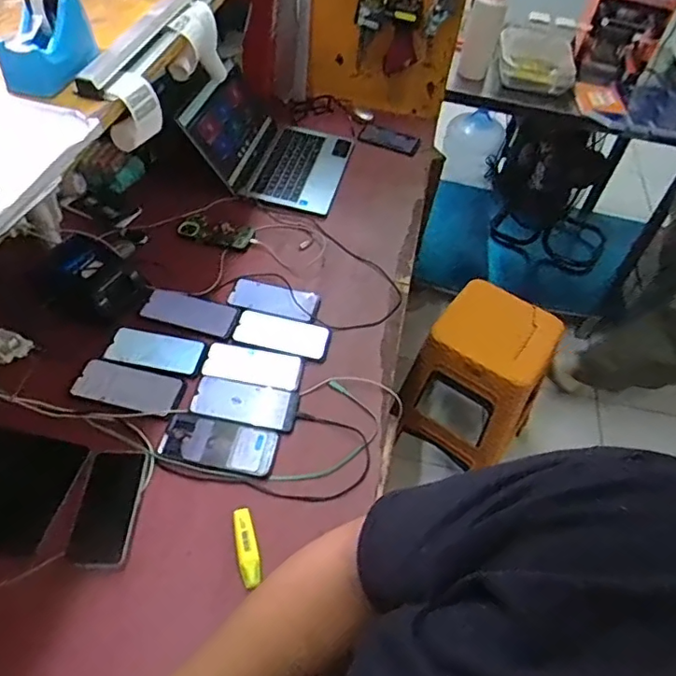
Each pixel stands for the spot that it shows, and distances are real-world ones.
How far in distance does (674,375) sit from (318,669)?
1.69m

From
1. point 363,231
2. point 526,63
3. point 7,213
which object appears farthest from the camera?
point 526,63

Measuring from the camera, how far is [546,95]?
1.49m

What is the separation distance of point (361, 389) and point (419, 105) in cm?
98.9

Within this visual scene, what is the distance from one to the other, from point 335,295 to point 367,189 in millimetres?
323

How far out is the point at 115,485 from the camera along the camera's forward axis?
0.77 meters

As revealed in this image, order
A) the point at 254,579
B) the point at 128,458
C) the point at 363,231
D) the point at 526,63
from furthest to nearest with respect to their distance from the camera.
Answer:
the point at 526,63 → the point at 363,231 → the point at 128,458 → the point at 254,579

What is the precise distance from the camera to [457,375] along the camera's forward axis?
4.688 ft

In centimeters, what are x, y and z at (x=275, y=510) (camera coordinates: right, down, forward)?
(-8.8, 24.3, 77.8)

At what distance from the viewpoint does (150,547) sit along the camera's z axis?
0.72 meters

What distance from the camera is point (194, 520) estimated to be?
2.481ft

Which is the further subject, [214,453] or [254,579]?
[214,453]

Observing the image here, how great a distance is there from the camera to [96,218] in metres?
1.16

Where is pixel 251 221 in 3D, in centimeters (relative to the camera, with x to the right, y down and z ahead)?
(-18.3, -24.7, 117.0)

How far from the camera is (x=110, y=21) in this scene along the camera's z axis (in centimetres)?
82.7

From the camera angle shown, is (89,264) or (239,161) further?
(239,161)

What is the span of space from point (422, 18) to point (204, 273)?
819 millimetres

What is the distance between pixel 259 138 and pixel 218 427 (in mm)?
814

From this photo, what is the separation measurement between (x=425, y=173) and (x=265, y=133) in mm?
416

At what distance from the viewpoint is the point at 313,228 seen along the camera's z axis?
1.20 metres

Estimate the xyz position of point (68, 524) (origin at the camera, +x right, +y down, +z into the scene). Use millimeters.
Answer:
(-359, 248, 734)

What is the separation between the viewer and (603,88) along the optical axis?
162.8cm

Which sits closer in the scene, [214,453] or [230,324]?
[214,453]
